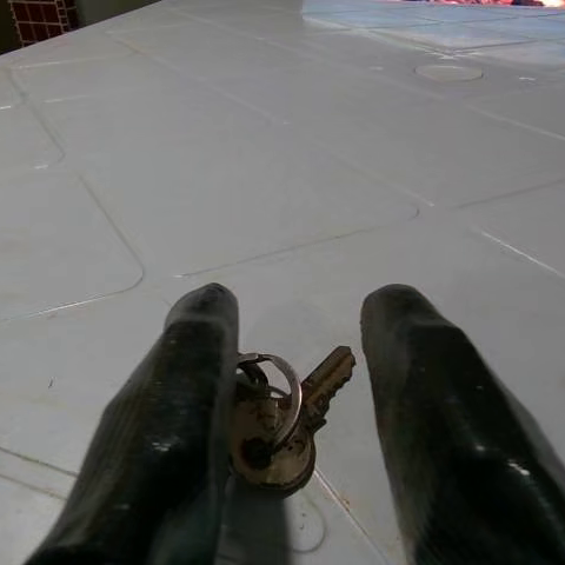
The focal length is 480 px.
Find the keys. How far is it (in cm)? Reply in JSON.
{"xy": [279, 412], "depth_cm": 10.6}
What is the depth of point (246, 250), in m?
0.17
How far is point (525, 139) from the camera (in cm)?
24.1
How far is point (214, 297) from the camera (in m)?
0.10
